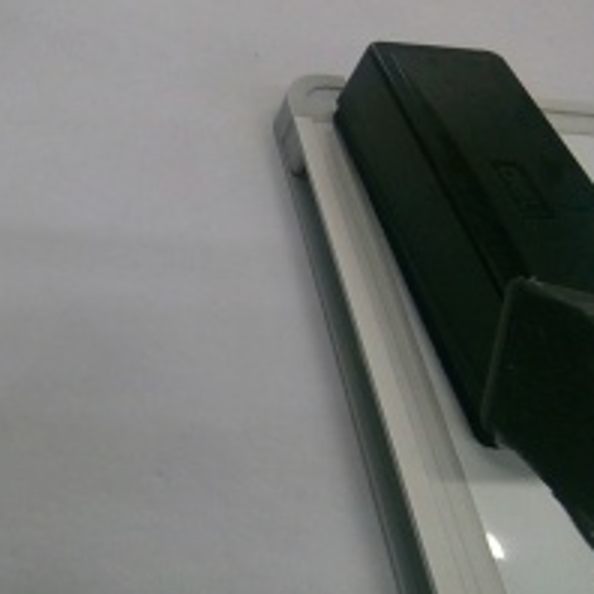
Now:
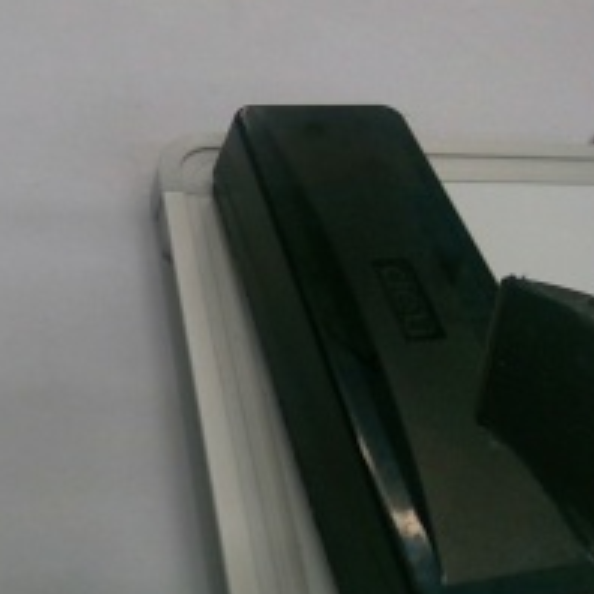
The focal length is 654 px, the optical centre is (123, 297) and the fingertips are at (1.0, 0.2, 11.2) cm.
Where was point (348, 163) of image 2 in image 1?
[465, 90]
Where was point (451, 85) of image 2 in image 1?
[523, 59]
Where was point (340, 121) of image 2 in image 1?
[455, 59]
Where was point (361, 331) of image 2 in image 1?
[488, 209]
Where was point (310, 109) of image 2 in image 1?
[429, 49]
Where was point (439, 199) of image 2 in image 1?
[542, 123]
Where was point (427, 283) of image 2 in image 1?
[537, 180]
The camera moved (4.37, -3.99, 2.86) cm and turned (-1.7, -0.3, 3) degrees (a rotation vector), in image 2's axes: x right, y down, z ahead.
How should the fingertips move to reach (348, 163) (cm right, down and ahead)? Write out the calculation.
Match in image 1: (465, 90)
Lens distortion: small
Corrected for the turn = (465, 90) rotated by (1.7, 0.3, -3) degrees = (461, 50)
Disparity in x = 461 - 348 = 113 px
Pixels from centre = 461 - 123 = 338 px
Depth = (focal length · move right - pixels from centre · move ahead) / disparity = (654 · 4.37 - 338 · 2.86) / 113 = (2857.98 - 966.68) / 113 = 1891.3 / 113 = 16.7 cm
Right of the camera = (x - centre x) · depth / focal length = (348 - 123) · 16.7 / 654 = 5.7 cm
Down from the camera = (y - centre y) · depth / focal length = (163 - 297) · 16.7 / 654 = -3.4 cm
Offset = (right, down, depth) - fingertips = (5.7, -3.4, 16.7) - (1.0, 0.2, 11.2) = (4.7, -3.6, 5.5) cm
Between the fingers? no
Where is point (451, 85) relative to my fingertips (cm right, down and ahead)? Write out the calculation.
Match in image 1: (523, 59)
Lens distortion: small
Corrected for the turn = (523, 59) rotated by (1.7, 0.3, -3) degrees = (519, 15)
Disparity in y = 15 - 85 = -70 px
Pixels from centre = 15 - 297 = -282 px
Depth = (focal length · move down - pixels from centre · move ahead) / disparity = (654 · (-3.99) - (-282) · 2.86) / (-70) = (-2609.46 - (-806.52)) / (-70) = -1802.94 / (-70) = 25.8 cm
Right of the camera = (x - centre x) · depth / focal length = (451 - 123) · 25.8 / 654 = 12.9 cm
Down from the camera = (y - centre y) · depth / focal length = (85 - 297) · 25.8 / 654 = -8.4 cm
Offset = (right, down, depth) - fingertips = (12.9, -8.4, 25.8) - (1.0, 0.2, 11.2) = (11.9, -8.6, 14.6) cm
Between the fingers? no
